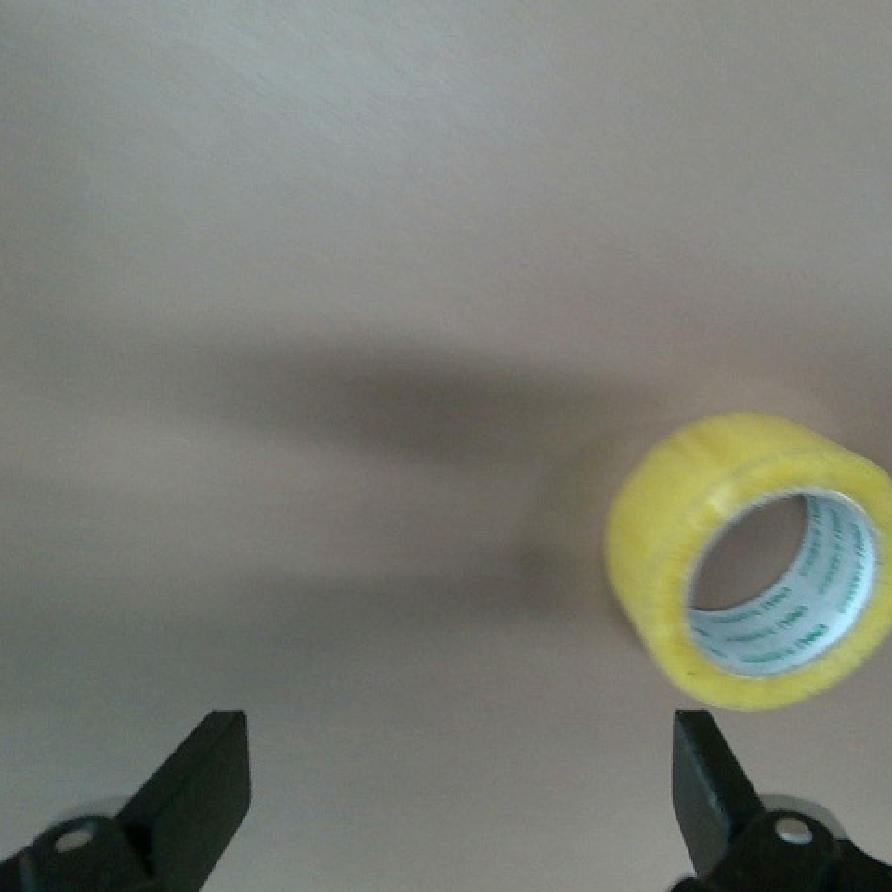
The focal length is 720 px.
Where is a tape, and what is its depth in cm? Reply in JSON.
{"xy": [768, 651], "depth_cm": 30.0}
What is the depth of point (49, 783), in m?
0.29
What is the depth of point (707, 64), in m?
0.25
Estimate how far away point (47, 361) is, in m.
0.24
